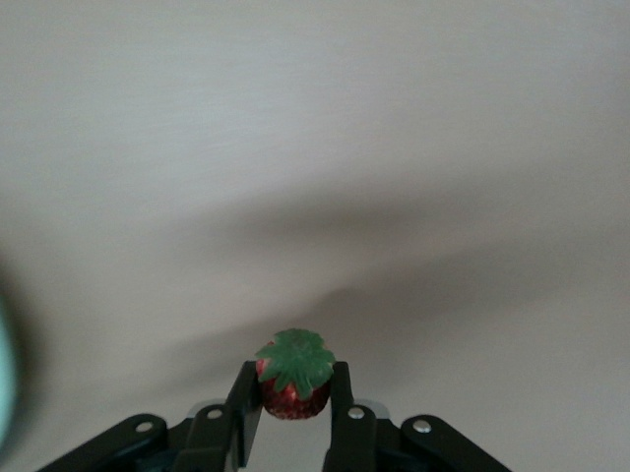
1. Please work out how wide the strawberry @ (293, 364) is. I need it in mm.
28 mm.
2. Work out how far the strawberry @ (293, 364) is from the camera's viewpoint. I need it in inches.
5.6 in.
